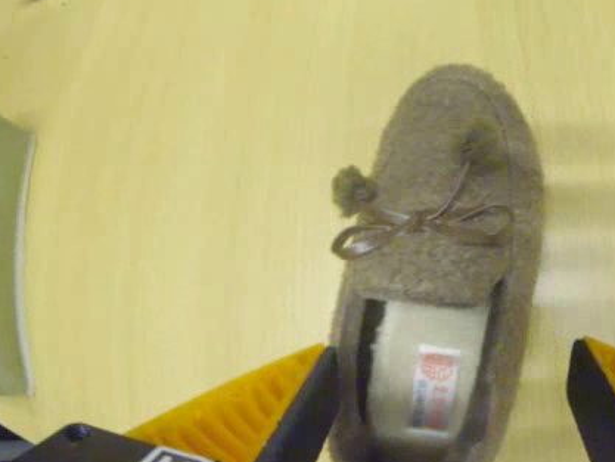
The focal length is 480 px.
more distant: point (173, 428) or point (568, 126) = point (568, 126)
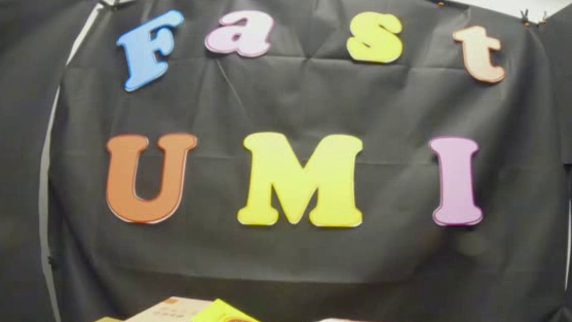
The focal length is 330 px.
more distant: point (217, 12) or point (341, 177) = point (217, 12)
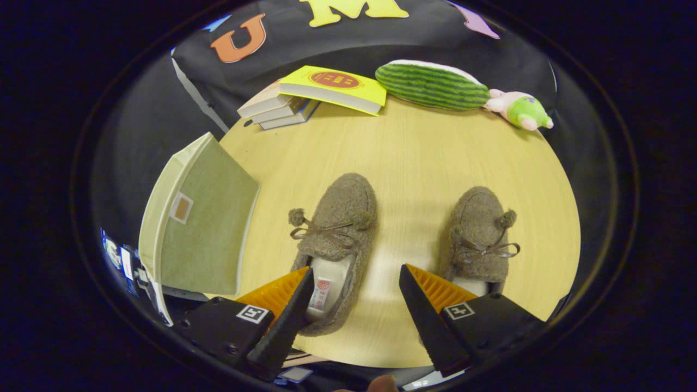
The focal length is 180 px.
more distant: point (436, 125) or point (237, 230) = point (436, 125)
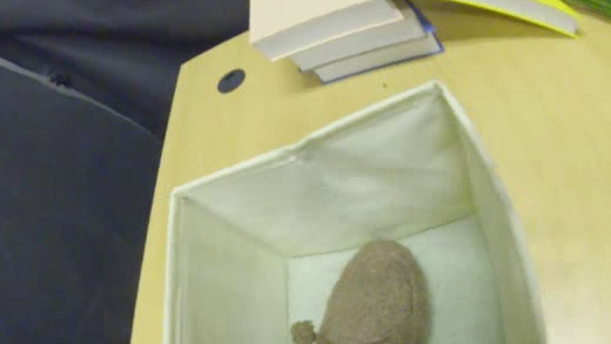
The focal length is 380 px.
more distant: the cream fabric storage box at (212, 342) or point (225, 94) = point (225, 94)
